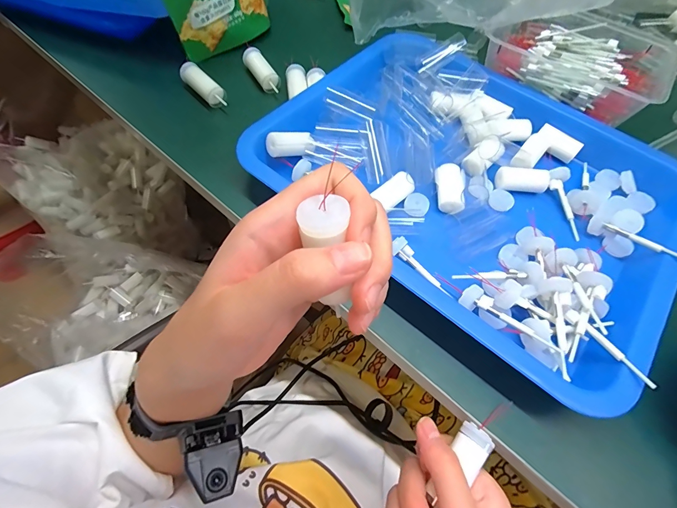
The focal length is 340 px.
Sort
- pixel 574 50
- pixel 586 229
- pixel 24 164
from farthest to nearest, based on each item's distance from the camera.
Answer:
pixel 24 164 > pixel 574 50 > pixel 586 229

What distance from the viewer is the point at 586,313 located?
228 mm

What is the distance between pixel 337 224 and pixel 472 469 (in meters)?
0.18

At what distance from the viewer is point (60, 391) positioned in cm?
25.6

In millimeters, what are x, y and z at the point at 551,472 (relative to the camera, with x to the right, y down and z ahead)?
(130, 133, 210)

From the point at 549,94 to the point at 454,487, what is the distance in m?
0.36

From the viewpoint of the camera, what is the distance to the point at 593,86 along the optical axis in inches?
12.78

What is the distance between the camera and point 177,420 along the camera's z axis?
214 millimetres

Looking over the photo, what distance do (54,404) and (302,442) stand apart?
22.0cm

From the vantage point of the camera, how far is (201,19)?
353 mm

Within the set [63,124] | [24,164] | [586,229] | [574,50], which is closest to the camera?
[586,229]

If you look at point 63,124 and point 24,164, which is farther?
point 63,124

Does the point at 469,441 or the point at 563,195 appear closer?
the point at 469,441

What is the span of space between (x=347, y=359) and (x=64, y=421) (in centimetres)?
30.0

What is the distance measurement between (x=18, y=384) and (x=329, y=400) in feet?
0.93

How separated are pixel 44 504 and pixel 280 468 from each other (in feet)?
0.58

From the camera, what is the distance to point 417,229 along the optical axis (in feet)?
0.91

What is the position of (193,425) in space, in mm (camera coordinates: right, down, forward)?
(-93, 111, 221)

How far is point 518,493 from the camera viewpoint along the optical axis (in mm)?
379

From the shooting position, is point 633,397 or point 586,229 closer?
point 633,397

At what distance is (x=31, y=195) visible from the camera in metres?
0.67

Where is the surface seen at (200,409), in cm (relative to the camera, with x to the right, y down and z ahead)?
(-8.6, 9.8, 21.5)

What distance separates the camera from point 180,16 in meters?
0.35
